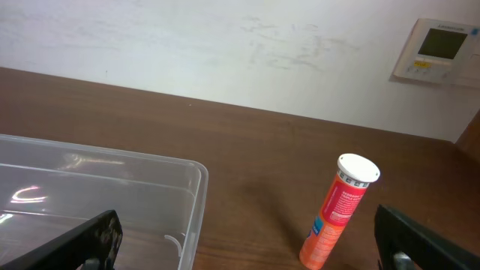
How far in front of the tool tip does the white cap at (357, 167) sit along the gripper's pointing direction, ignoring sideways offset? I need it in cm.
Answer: 10 centimeters.
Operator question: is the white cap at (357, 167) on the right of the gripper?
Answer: Yes.
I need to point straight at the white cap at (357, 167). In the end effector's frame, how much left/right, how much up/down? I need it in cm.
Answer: 10 centimeters to the right / 4 centimeters down.
